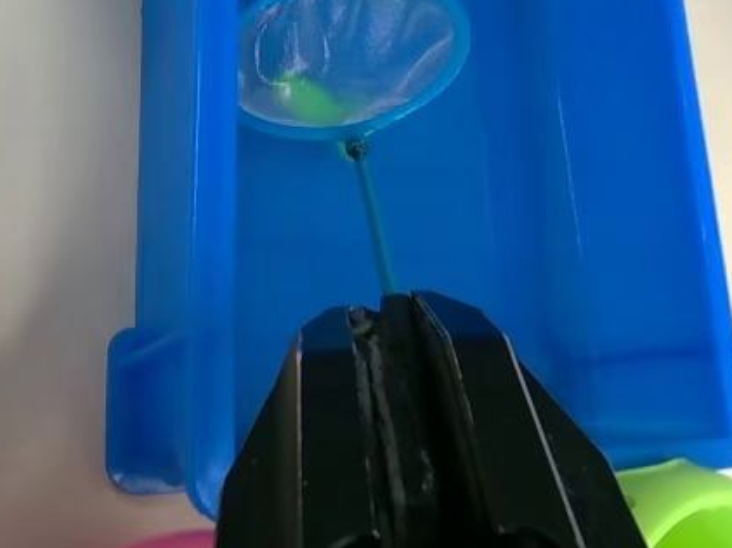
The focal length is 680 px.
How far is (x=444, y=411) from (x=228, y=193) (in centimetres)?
8.8

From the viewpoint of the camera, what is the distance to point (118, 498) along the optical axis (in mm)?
187

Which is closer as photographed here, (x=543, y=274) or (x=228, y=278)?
(x=228, y=278)

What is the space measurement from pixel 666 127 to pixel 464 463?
218mm

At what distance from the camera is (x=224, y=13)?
0.149 meters

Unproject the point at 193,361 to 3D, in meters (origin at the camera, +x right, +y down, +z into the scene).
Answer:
(-0.033, 0.017, 0.131)

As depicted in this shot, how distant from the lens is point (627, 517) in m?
0.060

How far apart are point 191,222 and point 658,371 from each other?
177mm

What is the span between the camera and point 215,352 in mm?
133

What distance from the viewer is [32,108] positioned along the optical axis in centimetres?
20.1

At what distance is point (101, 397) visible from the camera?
19.1 cm

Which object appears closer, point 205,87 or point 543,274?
point 205,87

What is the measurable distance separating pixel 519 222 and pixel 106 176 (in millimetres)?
158

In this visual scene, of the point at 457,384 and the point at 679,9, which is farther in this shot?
the point at 679,9

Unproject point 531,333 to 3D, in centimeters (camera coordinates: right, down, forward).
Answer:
(6.6, 2.4, 27.3)

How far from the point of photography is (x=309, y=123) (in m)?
0.211

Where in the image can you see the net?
(352,52)

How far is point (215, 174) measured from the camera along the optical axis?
0.458 ft
